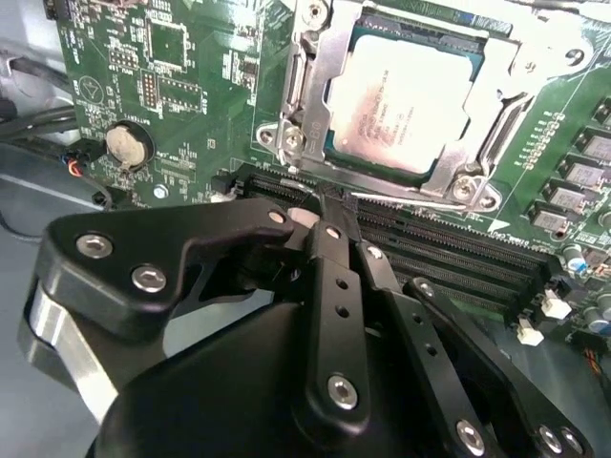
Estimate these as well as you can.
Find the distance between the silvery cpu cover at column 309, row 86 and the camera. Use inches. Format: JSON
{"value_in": 5.4}
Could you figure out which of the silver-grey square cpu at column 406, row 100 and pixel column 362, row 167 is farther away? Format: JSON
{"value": "pixel column 362, row 167"}
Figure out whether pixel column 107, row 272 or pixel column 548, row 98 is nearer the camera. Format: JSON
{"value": "pixel column 107, row 272"}
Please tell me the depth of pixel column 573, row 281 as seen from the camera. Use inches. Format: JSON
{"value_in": 5.8}
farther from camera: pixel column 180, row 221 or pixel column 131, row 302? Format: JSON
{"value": "pixel column 180, row 221"}
